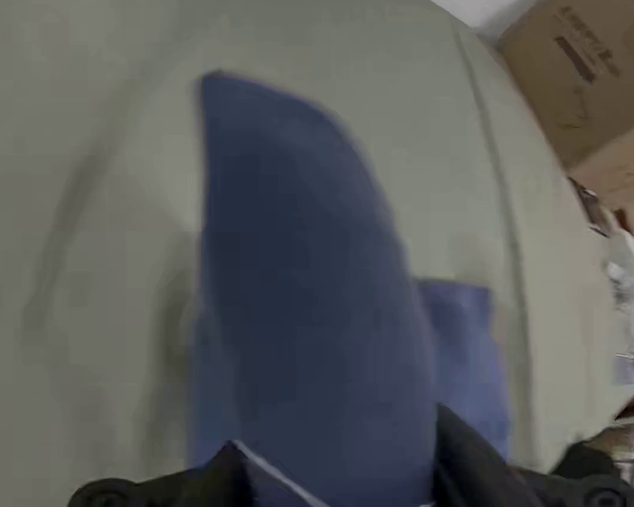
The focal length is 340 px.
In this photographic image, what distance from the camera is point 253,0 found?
38.1 centimetres

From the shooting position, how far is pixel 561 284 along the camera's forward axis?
507 mm

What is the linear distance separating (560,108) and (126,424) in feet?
3.562

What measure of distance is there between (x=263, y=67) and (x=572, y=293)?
653 mm

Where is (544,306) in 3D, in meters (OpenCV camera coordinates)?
(0.350, 0.088, 0.442)

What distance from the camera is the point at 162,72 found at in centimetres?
26.9

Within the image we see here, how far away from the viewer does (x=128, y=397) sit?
6.84 inches

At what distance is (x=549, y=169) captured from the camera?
72.6cm

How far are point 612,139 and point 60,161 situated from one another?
3.356ft

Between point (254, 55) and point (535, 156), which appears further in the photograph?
point (535, 156)

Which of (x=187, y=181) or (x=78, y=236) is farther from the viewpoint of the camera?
(x=187, y=181)

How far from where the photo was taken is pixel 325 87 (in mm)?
373

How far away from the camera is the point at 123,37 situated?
0.853 ft

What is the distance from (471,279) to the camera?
1.202 feet

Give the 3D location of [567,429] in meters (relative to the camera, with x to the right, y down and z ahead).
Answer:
(0.369, 0.278, 0.372)

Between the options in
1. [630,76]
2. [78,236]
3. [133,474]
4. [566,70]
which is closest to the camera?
[133,474]

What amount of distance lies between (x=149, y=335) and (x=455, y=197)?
0.385 m

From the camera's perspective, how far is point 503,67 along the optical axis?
2.916ft

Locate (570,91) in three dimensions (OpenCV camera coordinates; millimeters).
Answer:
(697, -449, 684)

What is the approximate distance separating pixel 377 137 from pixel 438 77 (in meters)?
0.316

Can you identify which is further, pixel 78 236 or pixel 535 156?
pixel 535 156

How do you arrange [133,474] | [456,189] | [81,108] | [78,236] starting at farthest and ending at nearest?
[456,189], [81,108], [78,236], [133,474]

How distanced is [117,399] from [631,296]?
3.410ft
